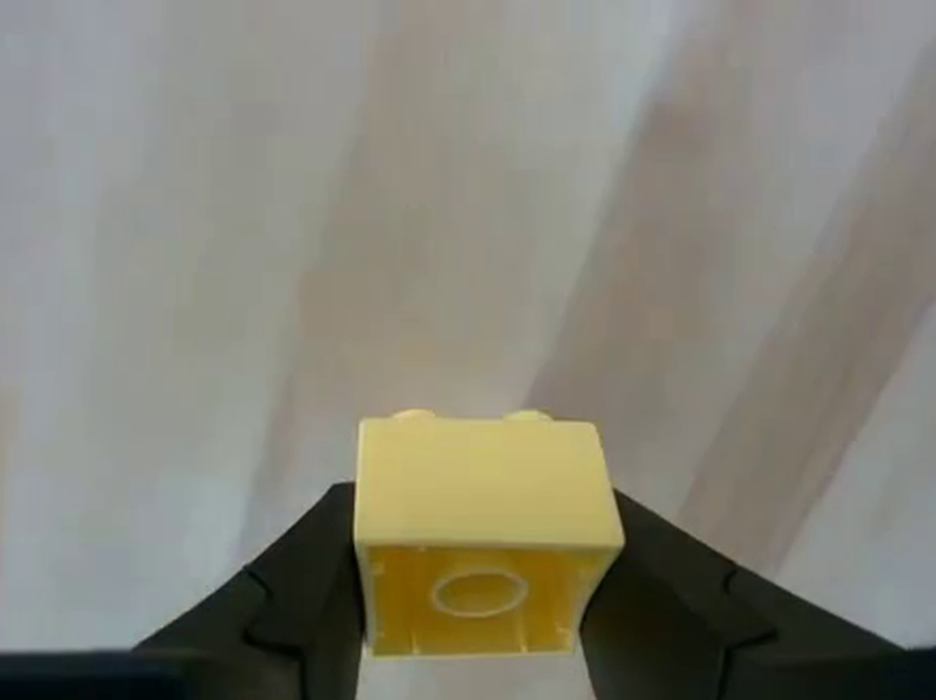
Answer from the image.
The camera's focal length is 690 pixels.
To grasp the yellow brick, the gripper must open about 3.2 cm.
